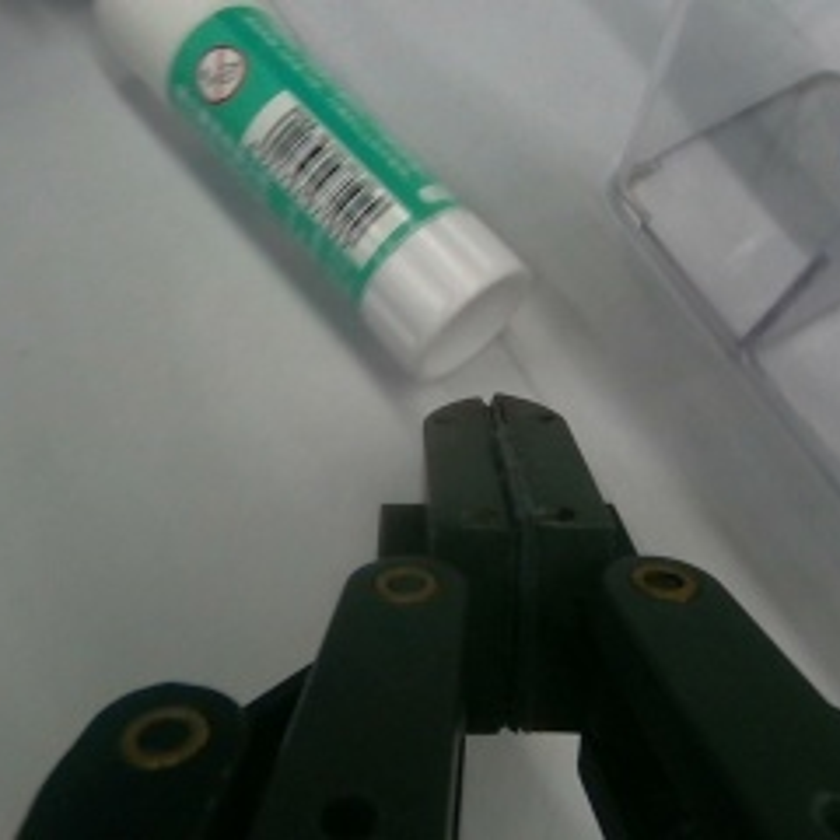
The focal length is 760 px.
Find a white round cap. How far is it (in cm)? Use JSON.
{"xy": [442, 295], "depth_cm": 11.9}
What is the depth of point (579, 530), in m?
0.076
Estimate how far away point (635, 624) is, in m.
0.065
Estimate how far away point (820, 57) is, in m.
0.157
